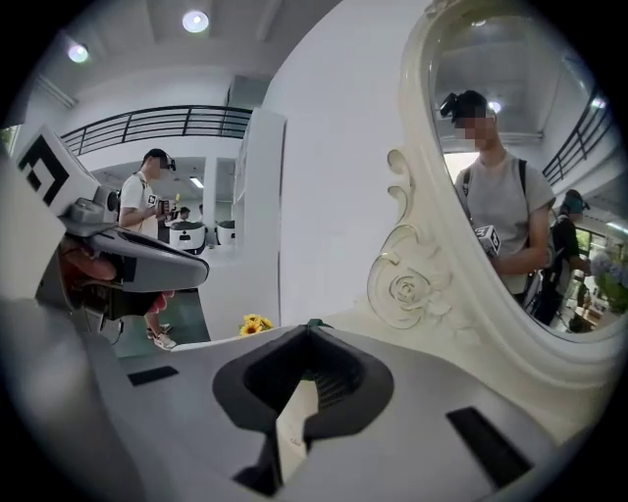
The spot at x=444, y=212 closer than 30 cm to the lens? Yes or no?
Yes.
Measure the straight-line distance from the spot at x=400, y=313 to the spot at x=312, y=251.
That's roughly 47.1 cm.
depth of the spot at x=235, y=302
The depth is 98.6 cm.
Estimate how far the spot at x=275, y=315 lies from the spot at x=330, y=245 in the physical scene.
Straight line: 92.1 cm.
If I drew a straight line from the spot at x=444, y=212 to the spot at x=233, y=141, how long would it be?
My estimate is 334.9 cm.
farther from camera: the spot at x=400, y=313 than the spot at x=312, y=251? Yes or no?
No.
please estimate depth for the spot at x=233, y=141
About 221.1 cm.
